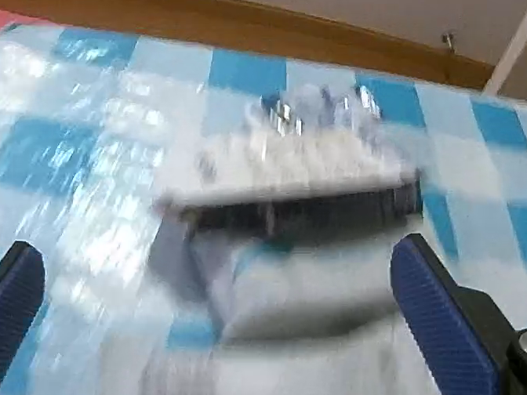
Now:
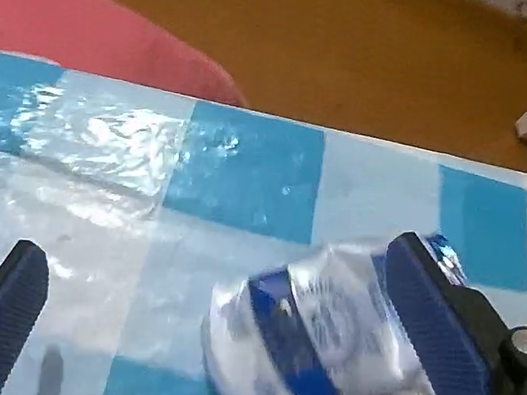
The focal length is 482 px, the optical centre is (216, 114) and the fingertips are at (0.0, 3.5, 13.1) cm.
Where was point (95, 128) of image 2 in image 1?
[164, 96]
